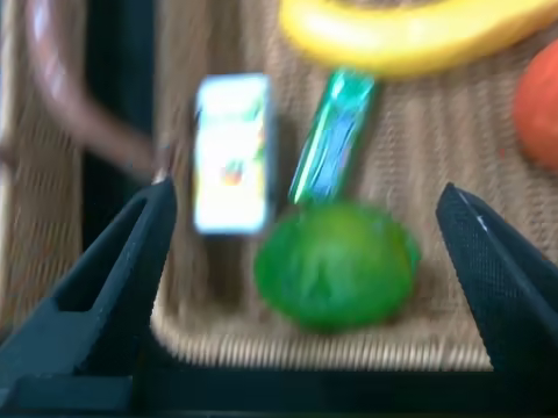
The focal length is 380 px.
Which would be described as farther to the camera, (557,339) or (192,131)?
(192,131)

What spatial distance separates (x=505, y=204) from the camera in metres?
0.223

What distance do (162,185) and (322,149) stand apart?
0.122m

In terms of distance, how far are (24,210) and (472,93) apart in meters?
0.271

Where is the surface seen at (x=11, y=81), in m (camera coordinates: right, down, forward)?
(-0.145, -0.069, 0.202)

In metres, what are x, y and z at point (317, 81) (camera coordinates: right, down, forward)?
(0.025, -0.083, 0.246)

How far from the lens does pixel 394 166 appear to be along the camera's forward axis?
0.764 ft

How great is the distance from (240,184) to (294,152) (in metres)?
0.057

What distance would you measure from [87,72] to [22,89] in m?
0.073

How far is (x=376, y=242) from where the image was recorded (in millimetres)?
169

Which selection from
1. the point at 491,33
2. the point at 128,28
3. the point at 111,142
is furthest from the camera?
the point at 128,28

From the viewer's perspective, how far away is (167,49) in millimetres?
192

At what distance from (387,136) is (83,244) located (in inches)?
8.39

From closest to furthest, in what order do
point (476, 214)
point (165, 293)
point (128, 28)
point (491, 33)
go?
1. point (476, 214)
2. point (165, 293)
3. point (491, 33)
4. point (128, 28)

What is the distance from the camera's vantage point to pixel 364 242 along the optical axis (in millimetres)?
169

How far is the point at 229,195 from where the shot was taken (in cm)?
19.9

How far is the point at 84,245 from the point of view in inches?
10.02

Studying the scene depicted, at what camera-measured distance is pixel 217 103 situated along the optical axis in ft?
0.675

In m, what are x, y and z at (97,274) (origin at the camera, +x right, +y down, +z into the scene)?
(-0.043, 0.016, 0.089)

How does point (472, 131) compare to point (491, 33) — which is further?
point (472, 131)

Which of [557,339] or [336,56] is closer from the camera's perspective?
[557,339]

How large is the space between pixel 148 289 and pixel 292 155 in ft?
0.517

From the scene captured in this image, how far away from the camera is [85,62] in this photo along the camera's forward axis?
274 mm
